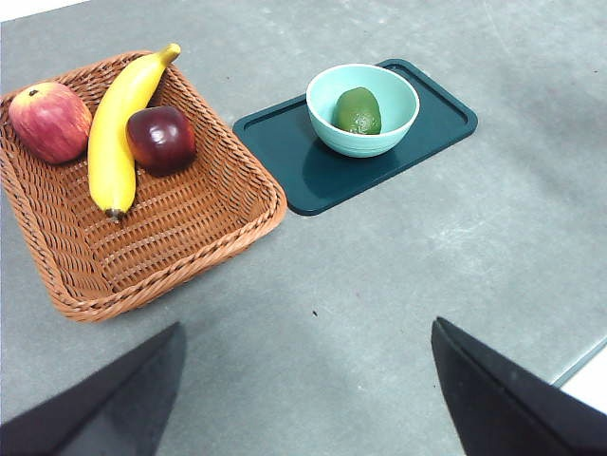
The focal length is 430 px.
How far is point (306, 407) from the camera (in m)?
0.332
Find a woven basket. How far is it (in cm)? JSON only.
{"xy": [191, 238], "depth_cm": 40.8}
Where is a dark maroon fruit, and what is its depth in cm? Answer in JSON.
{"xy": [162, 140], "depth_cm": 40.6}
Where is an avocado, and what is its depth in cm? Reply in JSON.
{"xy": [359, 111], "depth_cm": 46.1}
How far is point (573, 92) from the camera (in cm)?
57.4
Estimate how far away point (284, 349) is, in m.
0.358
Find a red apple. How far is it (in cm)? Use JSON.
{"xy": [50, 120], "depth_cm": 40.4}
